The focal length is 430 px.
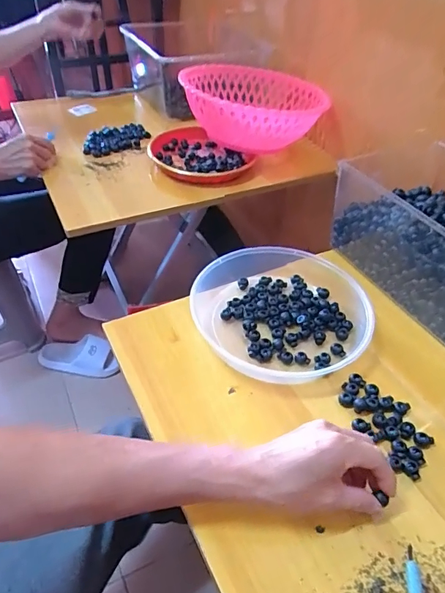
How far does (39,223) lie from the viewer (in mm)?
950

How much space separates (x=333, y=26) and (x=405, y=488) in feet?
3.67

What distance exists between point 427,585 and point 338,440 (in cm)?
15.1

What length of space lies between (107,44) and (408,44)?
91.9 centimetres

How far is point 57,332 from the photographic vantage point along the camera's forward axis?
117.6 cm

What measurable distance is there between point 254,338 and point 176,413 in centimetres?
13.6

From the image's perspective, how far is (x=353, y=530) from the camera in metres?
0.40

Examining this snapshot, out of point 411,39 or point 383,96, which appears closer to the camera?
point 411,39

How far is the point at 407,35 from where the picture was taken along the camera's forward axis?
44.83 inches

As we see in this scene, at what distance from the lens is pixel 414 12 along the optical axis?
109.5 cm

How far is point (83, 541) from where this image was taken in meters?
0.49

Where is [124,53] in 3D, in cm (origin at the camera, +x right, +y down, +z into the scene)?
(-34.0, -83.6, 151.1)

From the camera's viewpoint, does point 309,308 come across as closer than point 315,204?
Yes

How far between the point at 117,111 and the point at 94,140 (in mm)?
209

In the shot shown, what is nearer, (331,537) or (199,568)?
(331,537)

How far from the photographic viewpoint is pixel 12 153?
817 millimetres

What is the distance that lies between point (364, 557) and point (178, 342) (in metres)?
0.31

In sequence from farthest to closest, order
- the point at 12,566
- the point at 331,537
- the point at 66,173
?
1. the point at 66,173
2. the point at 12,566
3. the point at 331,537

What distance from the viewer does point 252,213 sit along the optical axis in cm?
133.1

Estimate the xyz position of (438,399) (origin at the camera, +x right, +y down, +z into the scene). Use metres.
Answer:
(0.255, 0.123, 0.515)

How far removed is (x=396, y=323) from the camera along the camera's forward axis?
60.8 cm

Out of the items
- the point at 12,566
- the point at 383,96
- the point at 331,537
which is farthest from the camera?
the point at 383,96

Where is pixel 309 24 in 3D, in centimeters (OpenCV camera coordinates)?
(21.7, -68.0, 111.4)
